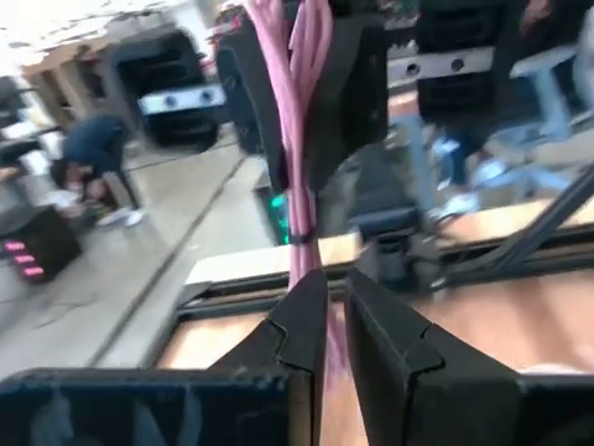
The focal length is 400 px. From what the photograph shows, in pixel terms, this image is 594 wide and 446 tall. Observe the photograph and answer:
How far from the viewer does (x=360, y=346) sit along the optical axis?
0.086 m

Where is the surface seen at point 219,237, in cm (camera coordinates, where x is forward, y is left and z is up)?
(306.6, 58.9, -10.9)

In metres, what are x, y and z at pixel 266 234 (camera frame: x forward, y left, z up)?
(2.864, 0.215, -0.084)

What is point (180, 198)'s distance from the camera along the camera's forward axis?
4.128 metres

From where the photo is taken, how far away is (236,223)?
320.7 centimetres

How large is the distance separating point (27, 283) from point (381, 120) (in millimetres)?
3865

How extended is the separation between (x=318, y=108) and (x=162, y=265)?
9.774ft

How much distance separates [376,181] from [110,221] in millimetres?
4058

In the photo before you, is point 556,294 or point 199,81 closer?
point 199,81

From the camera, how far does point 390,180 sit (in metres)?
0.509

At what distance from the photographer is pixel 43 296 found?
10.057ft

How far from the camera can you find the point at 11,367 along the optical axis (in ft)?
7.761

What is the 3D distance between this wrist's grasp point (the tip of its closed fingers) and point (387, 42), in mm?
124

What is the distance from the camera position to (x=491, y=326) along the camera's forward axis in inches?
18.73

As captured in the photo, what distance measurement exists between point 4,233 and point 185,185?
177.2cm

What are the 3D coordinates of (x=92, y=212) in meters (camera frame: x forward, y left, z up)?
(3.969, 2.027, 0.104)

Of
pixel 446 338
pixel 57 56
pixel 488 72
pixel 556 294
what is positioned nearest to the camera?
pixel 446 338

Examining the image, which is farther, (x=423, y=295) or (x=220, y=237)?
(x=220, y=237)

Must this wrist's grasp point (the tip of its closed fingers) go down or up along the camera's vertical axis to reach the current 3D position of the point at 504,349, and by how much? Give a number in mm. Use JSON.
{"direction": "down", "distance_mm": 122}

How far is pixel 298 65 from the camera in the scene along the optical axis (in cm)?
14.1

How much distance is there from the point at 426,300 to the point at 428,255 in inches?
2.49

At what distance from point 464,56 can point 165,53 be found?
0.142 metres

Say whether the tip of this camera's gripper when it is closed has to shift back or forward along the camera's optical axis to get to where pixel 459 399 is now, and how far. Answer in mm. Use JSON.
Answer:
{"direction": "back", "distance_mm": 64}

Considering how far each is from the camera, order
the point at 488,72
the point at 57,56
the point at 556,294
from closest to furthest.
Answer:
the point at 488,72, the point at 556,294, the point at 57,56

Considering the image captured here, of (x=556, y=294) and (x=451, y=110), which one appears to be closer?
(x=451, y=110)

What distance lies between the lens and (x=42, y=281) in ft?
10.659

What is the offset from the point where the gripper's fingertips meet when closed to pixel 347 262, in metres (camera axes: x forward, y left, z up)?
(0.565, -0.073, -0.046)
